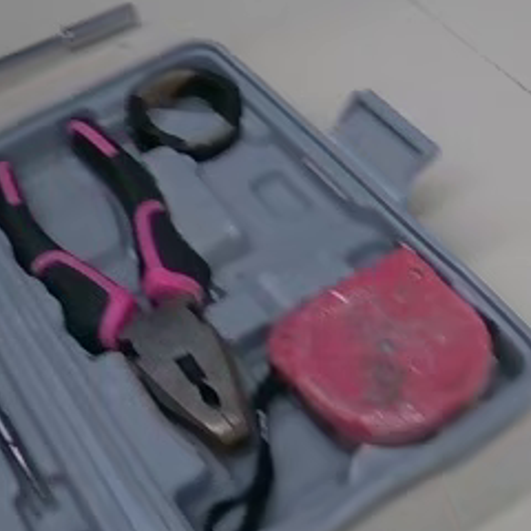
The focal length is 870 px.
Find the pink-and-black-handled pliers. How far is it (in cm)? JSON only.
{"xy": [175, 352], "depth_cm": 25.7}
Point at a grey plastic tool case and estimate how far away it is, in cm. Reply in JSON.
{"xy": [299, 206], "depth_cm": 29.7}
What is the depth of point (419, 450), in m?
0.233
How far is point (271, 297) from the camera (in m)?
0.268
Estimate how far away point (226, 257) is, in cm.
28.4
